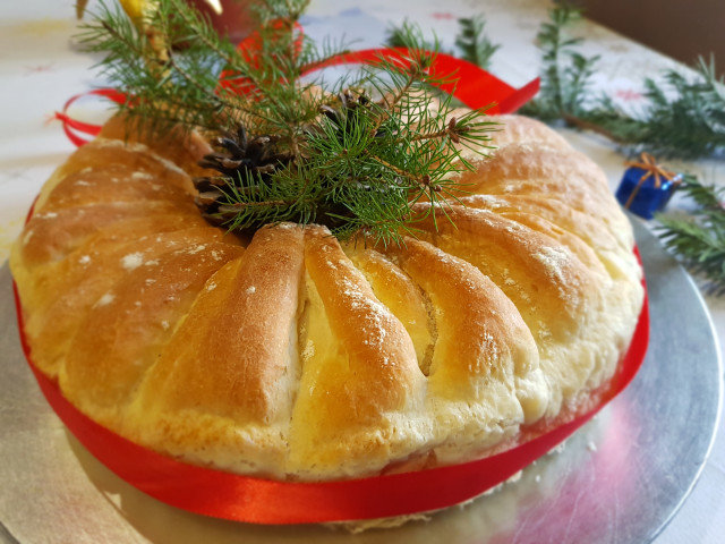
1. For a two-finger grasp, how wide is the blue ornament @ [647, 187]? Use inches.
1.1 in
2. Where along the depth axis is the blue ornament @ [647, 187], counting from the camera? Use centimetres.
49.7 cm
